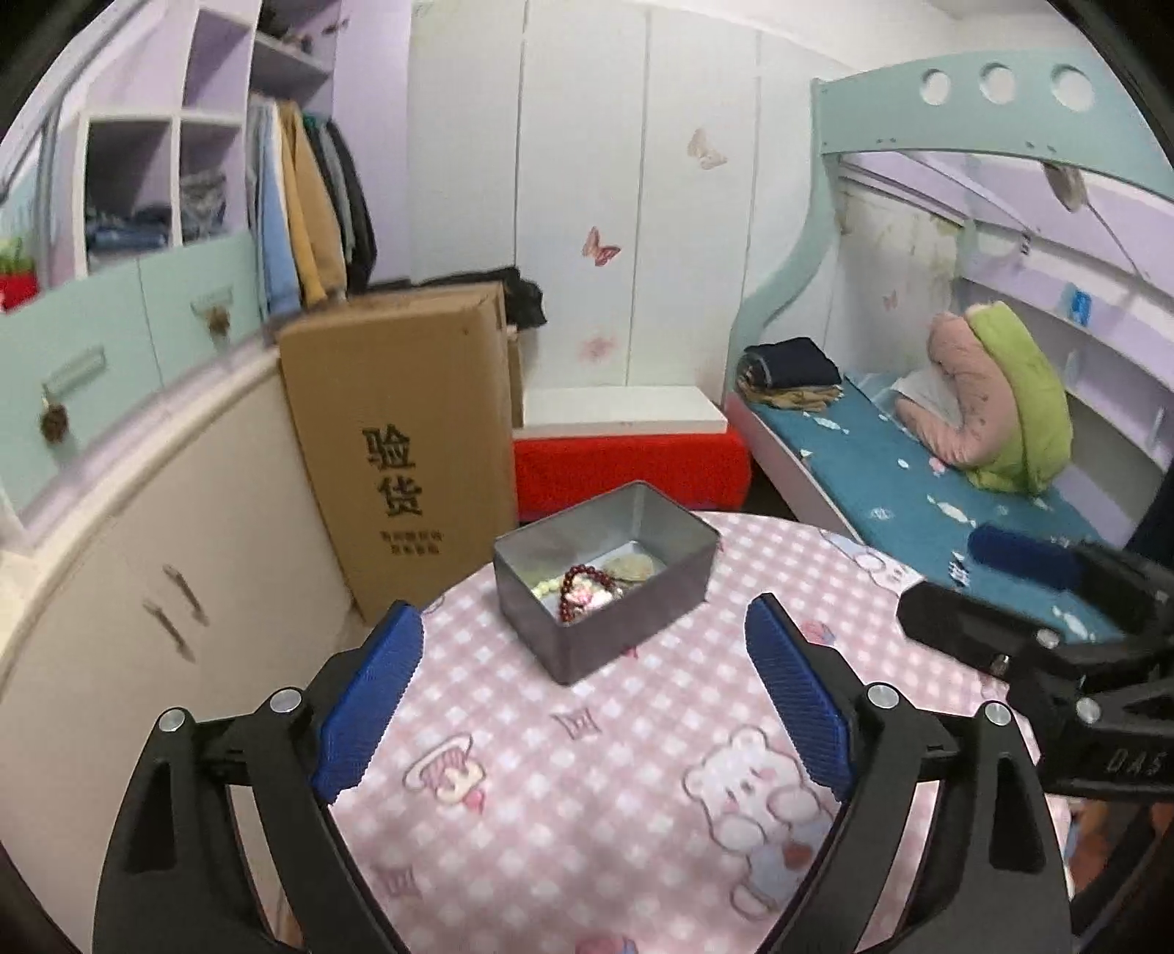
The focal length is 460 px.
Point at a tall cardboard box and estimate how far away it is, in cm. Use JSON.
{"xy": [397, 385], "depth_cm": 80.1}
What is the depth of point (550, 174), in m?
1.19
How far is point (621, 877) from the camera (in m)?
0.18
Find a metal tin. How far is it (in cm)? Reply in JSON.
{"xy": [633, 514], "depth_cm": 39.6}
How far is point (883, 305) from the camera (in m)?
1.47
